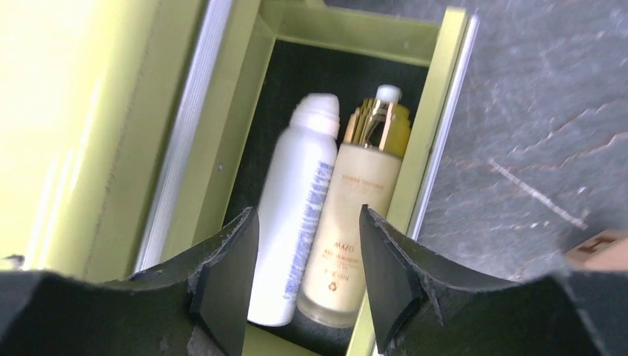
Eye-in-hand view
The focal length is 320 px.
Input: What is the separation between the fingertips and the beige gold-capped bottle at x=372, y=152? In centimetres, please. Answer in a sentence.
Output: I estimate 6.8 centimeters.
